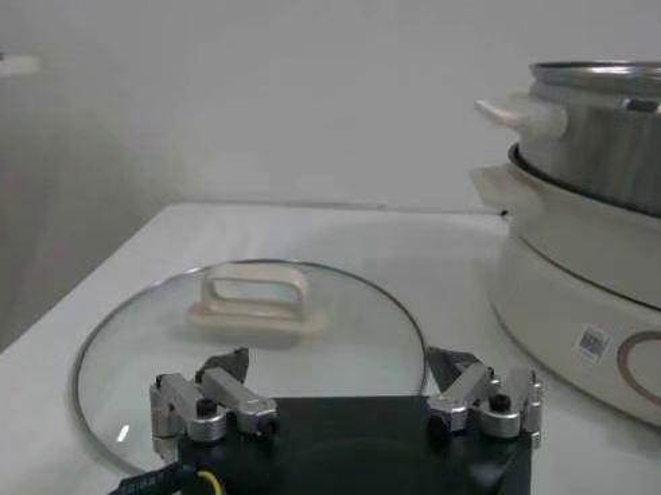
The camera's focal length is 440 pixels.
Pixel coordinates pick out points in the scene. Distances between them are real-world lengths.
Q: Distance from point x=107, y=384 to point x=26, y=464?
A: 7.1 cm
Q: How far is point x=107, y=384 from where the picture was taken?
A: 32.3 cm
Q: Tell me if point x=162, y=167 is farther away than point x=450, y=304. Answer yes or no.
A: yes
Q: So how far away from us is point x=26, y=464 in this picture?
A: 26.3 cm
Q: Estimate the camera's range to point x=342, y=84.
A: 59.6 cm
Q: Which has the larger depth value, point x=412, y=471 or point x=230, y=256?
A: point x=230, y=256
